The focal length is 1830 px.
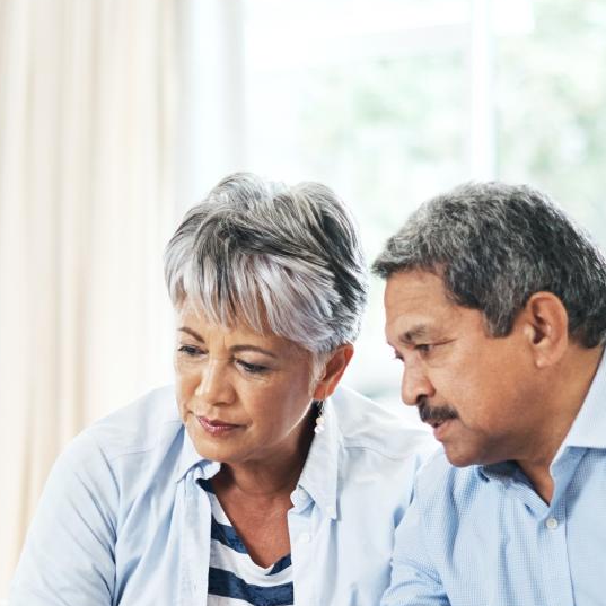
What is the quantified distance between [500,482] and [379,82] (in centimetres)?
263

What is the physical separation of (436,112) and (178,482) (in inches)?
96.6

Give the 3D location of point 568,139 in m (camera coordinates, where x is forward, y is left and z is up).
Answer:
(5.52, -0.78, 0.48)

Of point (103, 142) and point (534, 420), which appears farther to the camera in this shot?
point (103, 142)

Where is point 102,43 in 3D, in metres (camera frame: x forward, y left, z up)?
(3.94, 0.43, 0.55)

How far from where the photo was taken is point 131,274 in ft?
12.6

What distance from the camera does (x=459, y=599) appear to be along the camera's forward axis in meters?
1.81

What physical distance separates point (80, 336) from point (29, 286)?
6.3 inches

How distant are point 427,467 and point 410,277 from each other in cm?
25

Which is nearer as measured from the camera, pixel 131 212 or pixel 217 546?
pixel 217 546

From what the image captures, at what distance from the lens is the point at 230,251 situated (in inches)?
78.1

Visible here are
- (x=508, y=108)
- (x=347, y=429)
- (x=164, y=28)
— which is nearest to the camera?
(x=347, y=429)

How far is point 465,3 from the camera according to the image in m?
3.93

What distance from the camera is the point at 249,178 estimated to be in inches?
82.7

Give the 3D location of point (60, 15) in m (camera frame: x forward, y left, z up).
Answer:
(4.00, 0.53, 0.62)

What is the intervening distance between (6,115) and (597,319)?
8.02 ft

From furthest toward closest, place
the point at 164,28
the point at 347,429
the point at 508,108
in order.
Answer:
the point at 508,108 → the point at 164,28 → the point at 347,429

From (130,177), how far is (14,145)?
294mm

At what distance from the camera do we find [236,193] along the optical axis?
2.06 m

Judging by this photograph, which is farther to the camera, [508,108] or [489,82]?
[508,108]

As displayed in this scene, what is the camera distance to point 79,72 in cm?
394

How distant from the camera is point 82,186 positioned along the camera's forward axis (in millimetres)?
3932

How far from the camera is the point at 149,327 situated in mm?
3824
